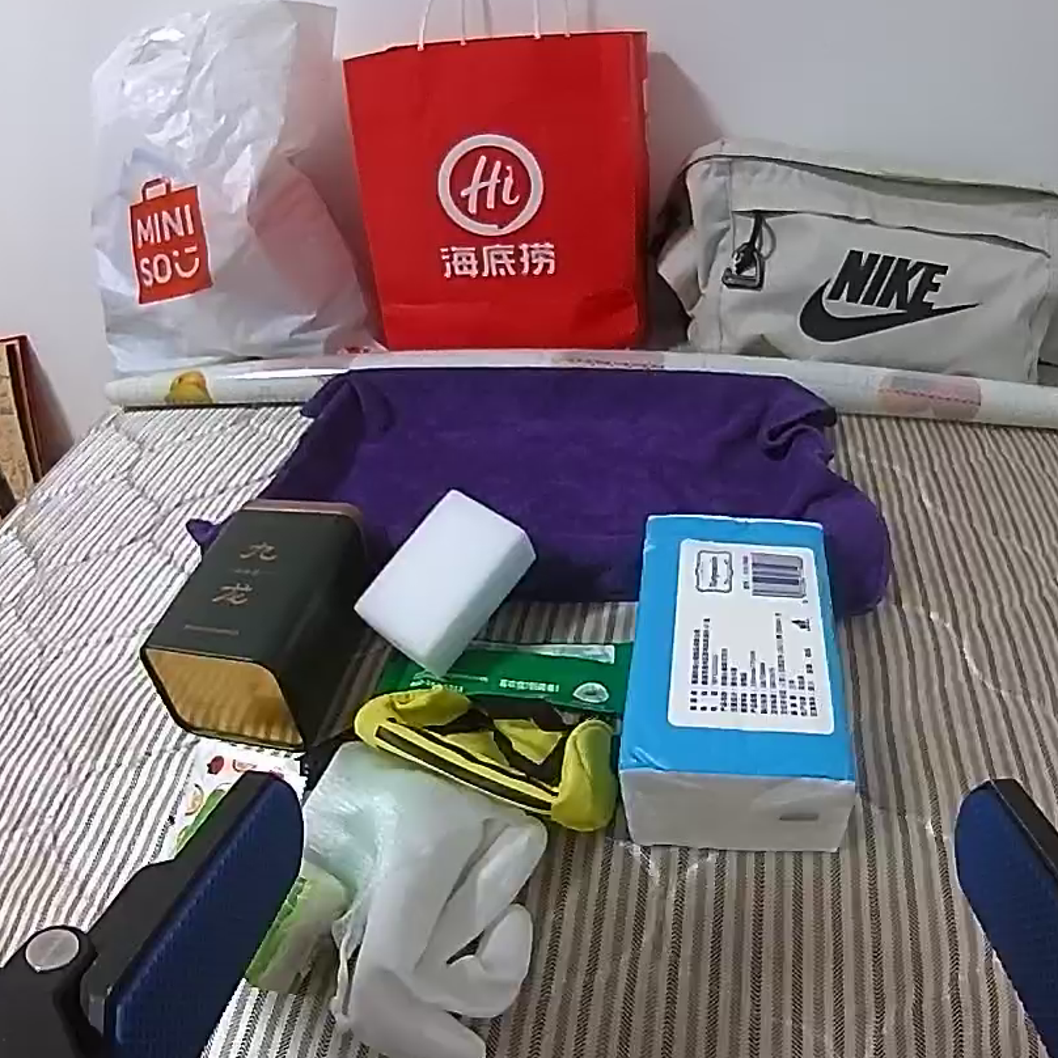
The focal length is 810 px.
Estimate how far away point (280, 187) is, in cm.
56.1
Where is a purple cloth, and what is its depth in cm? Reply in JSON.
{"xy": [574, 452], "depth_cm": 54.9}
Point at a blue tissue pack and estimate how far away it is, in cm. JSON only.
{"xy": [733, 724], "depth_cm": 29.9}
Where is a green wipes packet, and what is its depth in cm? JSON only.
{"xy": [574, 677], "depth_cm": 39.2}
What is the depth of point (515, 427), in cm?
57.6
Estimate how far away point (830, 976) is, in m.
0.275
